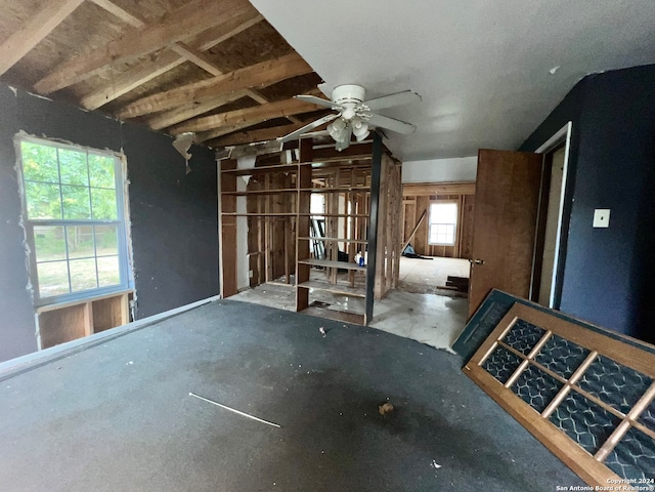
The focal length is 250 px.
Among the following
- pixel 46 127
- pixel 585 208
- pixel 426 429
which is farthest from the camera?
pixel 46 127

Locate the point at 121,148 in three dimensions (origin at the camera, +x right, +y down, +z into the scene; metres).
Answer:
(-2.38, -1.13, 2.92)

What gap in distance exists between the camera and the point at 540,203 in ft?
9.00

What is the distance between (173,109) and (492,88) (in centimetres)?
322

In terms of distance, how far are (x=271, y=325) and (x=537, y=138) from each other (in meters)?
3.81

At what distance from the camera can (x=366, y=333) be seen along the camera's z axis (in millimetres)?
2945

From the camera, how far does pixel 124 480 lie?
124 cm

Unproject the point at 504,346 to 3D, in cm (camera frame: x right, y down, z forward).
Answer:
(148, 85, 212)

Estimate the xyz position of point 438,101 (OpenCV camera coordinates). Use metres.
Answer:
(1.03, -1.34, 2.35)

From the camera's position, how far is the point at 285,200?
5.18 metres

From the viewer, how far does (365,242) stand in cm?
308

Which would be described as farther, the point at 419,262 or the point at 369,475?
the point at 419,262

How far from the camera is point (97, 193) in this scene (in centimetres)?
278

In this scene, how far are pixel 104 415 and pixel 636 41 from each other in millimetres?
4002

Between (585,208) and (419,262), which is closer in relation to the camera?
(585,208)

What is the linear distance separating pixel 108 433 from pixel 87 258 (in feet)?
6.63

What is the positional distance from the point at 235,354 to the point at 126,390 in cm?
83

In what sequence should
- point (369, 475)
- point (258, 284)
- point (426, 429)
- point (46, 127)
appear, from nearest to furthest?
1. point (369, 475)
2. point (426, 429)
3. point (46, 127)
4. point (258, 284)

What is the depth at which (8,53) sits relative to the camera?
5.79 feet

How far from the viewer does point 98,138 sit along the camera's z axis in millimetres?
2740

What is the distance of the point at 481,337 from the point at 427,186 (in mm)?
3545

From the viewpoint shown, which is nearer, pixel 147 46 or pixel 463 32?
pixel 463 32

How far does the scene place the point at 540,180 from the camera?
266 cm
